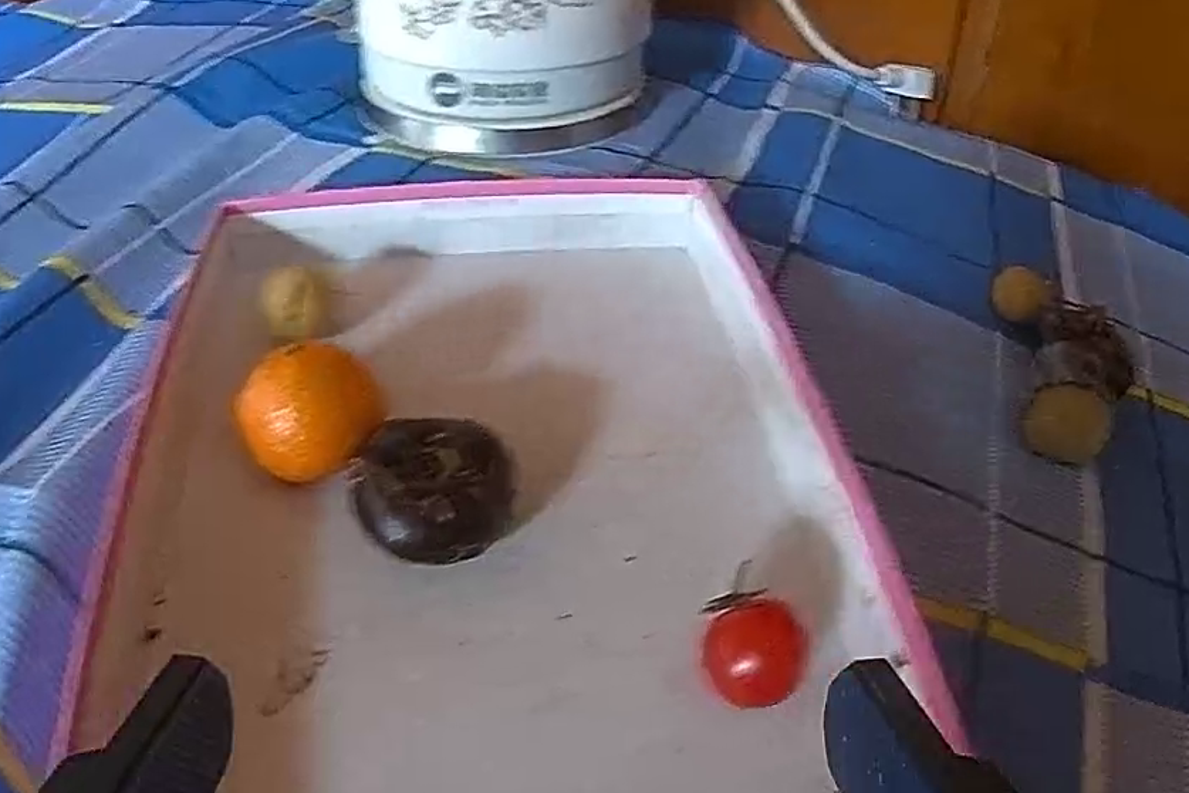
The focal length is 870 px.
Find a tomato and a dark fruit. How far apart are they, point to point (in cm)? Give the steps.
Tomato: at (755, 651), depth ≈ 18.6 cm
Dark fruit: at (435, 491), depth ≈ 21.5 cm
Offset in the image plane ≈ 8.1 cm
Depth offset = 21.5 - 18.6 = 2.9 cm
Straight-line distance = √(offset in the image plane² + depth offset²) = √(8.1² + 2.9²) = 8.6 cm
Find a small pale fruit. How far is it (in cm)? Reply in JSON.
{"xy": [296, 299], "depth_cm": 27.8}
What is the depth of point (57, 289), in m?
0.298
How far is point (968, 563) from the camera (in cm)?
23.3
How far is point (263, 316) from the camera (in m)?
0.295
